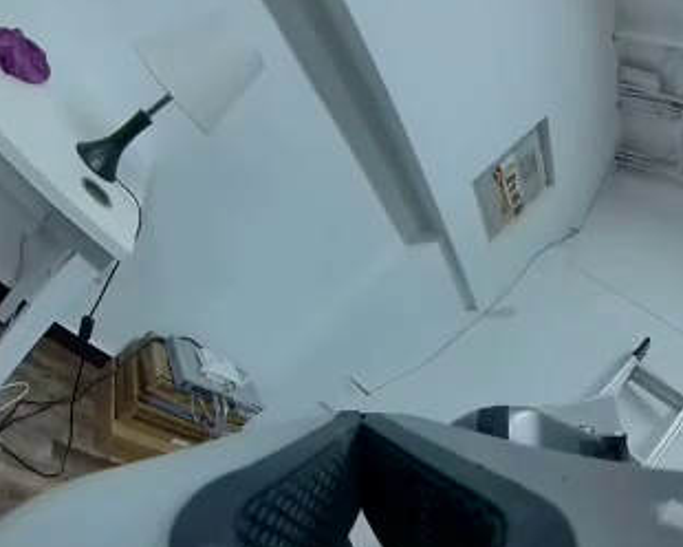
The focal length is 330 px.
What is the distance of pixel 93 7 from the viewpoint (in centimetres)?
60.6

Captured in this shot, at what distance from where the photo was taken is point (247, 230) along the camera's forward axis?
1.14 metres

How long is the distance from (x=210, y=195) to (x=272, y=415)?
1127 millimetres

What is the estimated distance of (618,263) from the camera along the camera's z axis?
1655 millimetres

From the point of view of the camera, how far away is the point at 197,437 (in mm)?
1123

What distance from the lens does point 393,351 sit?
69.85 inches

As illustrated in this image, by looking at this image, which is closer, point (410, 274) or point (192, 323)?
point (192, 323)

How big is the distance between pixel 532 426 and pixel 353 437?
0.08 metres

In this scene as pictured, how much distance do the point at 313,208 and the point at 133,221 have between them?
74.2cm

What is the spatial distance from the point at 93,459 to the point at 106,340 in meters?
0.42

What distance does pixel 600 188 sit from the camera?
1.91 m

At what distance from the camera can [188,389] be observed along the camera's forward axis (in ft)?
3.41

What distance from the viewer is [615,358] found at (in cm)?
140.5

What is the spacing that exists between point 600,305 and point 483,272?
73.9 cm

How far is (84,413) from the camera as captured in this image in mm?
944

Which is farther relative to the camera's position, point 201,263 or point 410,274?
point 410,274

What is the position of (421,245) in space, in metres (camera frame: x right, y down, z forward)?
(0.372, -0.126, 1.511)

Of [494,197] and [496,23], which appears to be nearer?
[496,23]

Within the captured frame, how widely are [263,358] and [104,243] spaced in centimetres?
109.1

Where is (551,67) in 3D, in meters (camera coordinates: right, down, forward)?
(0.962, -0.939, 1.204)

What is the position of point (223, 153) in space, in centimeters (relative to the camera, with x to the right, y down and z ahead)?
(-36.9, -36.9, 97.0)
